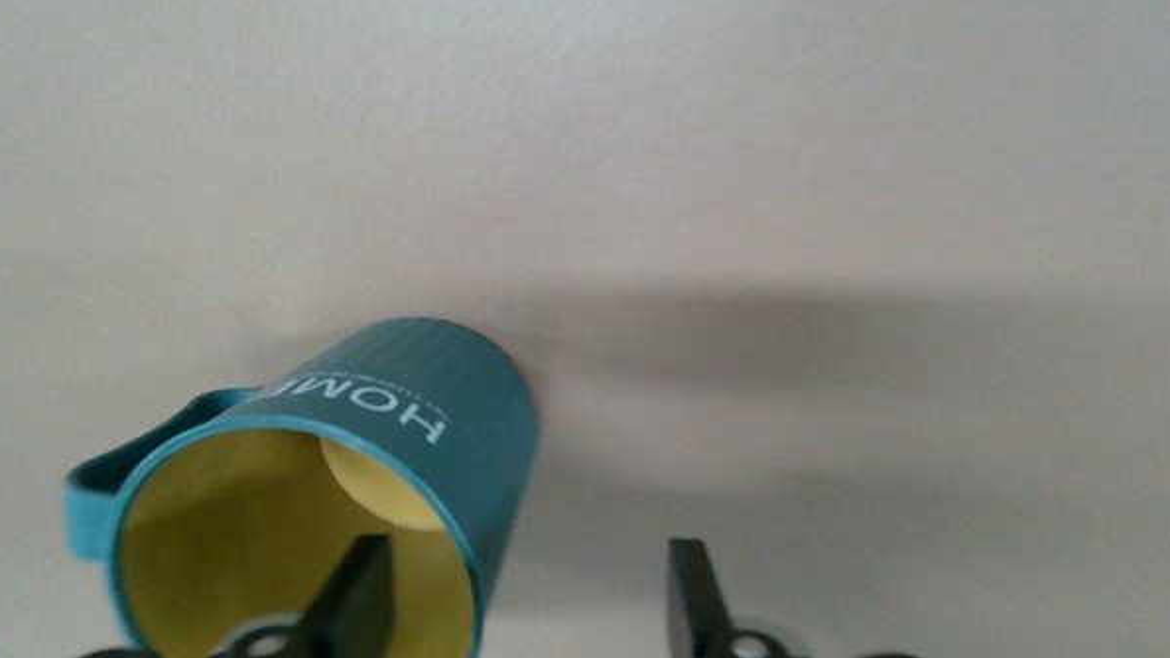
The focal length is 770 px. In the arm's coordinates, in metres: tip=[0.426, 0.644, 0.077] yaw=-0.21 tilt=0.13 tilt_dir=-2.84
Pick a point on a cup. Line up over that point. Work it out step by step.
Cup: pixel (219, 521)
Going straight down, the gripper lands at: (580, 437)
Gap right in the image ~ -0.086 m
Gap up in the image ~ -0.001 m
Image right, in the arm's axes = (cos(yaw), sin(yaw)) = (cos(-0.21), sin(-0.21)) = (0.978, -0.208)
Image up, in the arm's axes = (-sin(yaw), cos(yaw)) = (0.208, 0.978)
Move = gap right * image right + gap up * image up = -0.086 * (0.978, -0.208) + (-0.001) * (0.208, 0.978) = (-0.084, 0.017) m
New position = tip + move = (0.426, 0.644) + (-0.084, 0.017) = (0.342, 0.661) m
Distance to move = sqrt((-0.084)**2 + 0.017**2) = 0.086 m
Lined up to begin with (within 0.02 m)? 0.086 >= 0.02, so no
